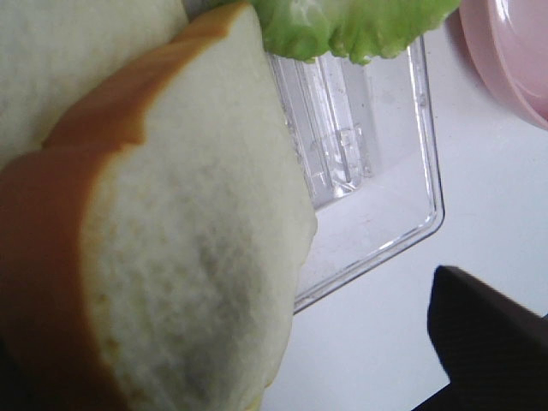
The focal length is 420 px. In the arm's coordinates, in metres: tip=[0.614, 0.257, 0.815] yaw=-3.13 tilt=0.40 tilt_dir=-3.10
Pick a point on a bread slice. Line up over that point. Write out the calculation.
Bread slice: at (62, 46)
Where the gripper would land: (197, 196)
Error right in the image ~ -0.046 m
Error up in the image ~ 0.067 m
Image right, in the arm's axes = (cos(yaw), sin(yaw)) = (cos(-3.13), sin(-3.13)) = (-1.000, -0.012)
Image up, in the arm's axes = (-sin(yaw), cos(yaw)) = (0.012, -1.000)
Move = error right * image right + error up * image up = -0.046 * (-1.000, -0.012) + 0.067 * (0.012, -1.000) = (0.047, -0.066) m
Target = tip + move = (0.614, 0.257) + (0.047, -0.066) = (0.661, 0.191) m
Distance to move = sqrt(0.047**2 + (-0.066)**2) = 0.081 m
Already lined up (within 0.02 m)? 0.081 >= 0.02, so no
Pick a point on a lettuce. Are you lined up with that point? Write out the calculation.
Lettuce: at (358, 30)
Where the gripper would land: (197, 196)
Error right in the image ~ 0.060 m
Error up in the image ~ 0.073 m
Image right, in the arm's axes = (cos(yaw), sin(yaw)) = (cos(-3.13), sin(-3.13)) = (-1.000, -0.012)
Image up, in the arm's axes = (-sin(yaw), cos(yaw)) = (0.012, -1.000)
Move = error right * image right + error up * image up = 0.060 * (-1.000, -0.012) + 0.073 * (0.012, -1.000) = (-0.059, -0.074) m
Target = tip + move = (0.614, 0.257) + (-0.059, -0.074) = (0.555, 0.183) m
Distance to move = sqrt((-0.059)**2 + (-0.074)**2) = 0.095 m
Lined up (within 0.02 m)? 0.095 >= 0.02, so no
